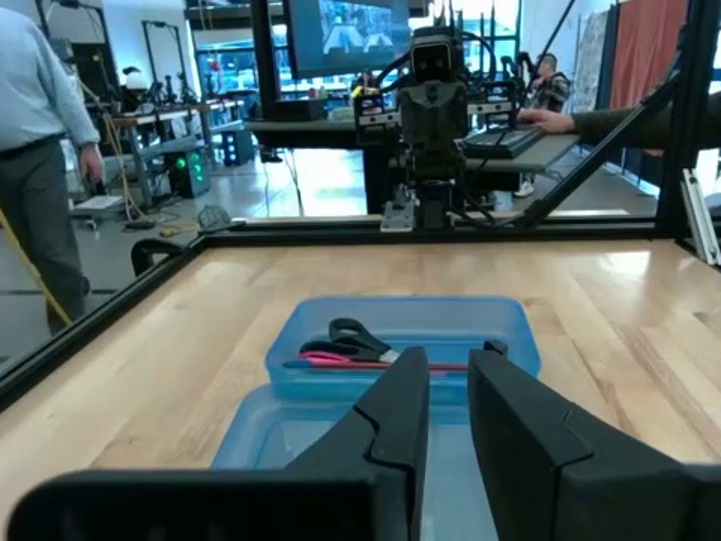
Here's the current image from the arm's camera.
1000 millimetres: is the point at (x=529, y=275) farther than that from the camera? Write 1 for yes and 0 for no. 0
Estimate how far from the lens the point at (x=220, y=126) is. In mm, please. 4758 millimetres
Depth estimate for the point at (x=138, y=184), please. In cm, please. 429.8 centimetres
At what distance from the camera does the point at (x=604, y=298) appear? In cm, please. 54.4 centimetres
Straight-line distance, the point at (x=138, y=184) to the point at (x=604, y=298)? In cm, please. 440.3 centimetres
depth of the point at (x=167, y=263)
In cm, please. 72.2 centimetres
